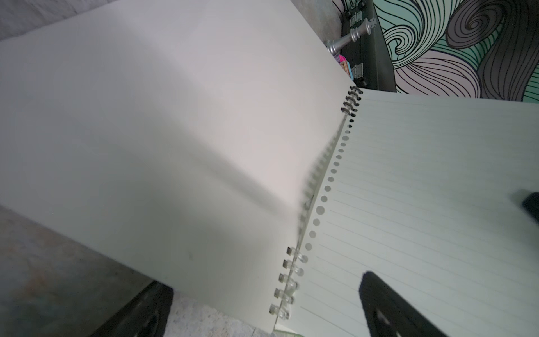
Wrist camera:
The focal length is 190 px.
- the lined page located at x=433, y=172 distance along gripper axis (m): 0.083
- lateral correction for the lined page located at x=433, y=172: right
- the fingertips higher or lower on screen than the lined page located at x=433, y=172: lower
